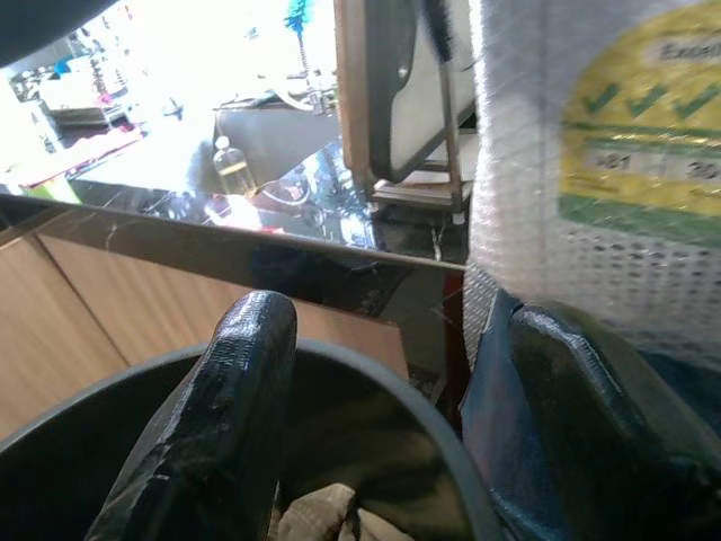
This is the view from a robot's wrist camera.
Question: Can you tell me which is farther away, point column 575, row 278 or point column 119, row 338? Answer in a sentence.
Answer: Point column 119, row 338 is deeper.

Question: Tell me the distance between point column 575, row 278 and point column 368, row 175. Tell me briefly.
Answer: Around 33.2cm.

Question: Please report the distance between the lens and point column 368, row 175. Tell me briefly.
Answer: Close to 52.5cm.

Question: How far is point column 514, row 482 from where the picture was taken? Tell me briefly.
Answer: Roughly 36.7cm.

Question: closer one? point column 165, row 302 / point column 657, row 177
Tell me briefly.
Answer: Point column 657, row 177, it seems.

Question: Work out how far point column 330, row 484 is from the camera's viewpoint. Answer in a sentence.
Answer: That's 33.2cm.

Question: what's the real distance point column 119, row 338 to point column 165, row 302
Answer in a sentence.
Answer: The distance is about 30.9cm.

